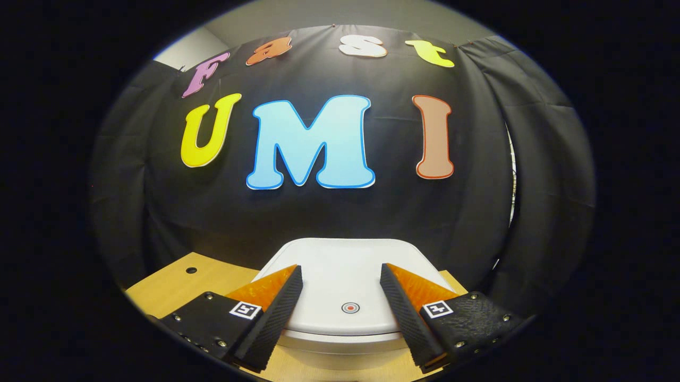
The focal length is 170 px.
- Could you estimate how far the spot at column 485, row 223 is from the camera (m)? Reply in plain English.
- Its depth is about 0.457 meters.
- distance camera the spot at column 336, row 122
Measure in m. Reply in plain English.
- That's 0.416 meters.
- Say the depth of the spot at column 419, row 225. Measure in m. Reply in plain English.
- The depth is 0.482 meters.
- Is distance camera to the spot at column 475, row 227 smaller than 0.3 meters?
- no
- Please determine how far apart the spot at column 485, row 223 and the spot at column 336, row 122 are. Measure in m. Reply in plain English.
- roughly 0.655 meters
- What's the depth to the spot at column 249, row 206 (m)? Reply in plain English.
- Maybe 0.460 meters.
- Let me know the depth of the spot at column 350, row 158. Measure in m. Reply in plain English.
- That's 0.425 meters.
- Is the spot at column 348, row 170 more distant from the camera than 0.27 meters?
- yes
